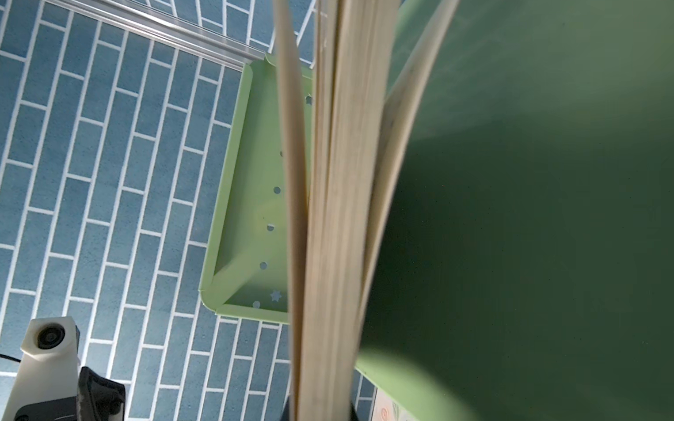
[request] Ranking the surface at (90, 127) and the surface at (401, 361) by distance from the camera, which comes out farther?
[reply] The surface at (90, 127) is further away.
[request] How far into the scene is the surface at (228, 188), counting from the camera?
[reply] 9.0 inches.
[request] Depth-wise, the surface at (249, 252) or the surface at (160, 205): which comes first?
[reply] It looks like the surface at (249, 252) is nearer.
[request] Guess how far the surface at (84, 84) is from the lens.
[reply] Somewhere near 19.2 inches.
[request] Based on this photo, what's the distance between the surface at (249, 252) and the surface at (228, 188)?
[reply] It's about 2.0 inches.
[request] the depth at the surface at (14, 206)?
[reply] It's about 17.3 inches away.
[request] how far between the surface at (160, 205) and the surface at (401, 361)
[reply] ~20.9 inches
